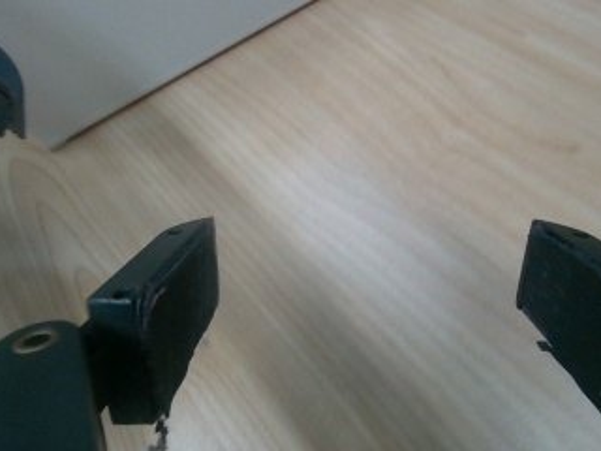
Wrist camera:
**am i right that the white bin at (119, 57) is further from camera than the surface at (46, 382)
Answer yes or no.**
yes

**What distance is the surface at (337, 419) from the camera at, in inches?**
5.9 inches

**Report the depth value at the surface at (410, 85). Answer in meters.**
0.234 meters

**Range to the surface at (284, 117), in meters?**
0.231 meters

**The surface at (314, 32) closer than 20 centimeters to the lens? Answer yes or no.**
no

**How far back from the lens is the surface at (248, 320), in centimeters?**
17.3 centimeters

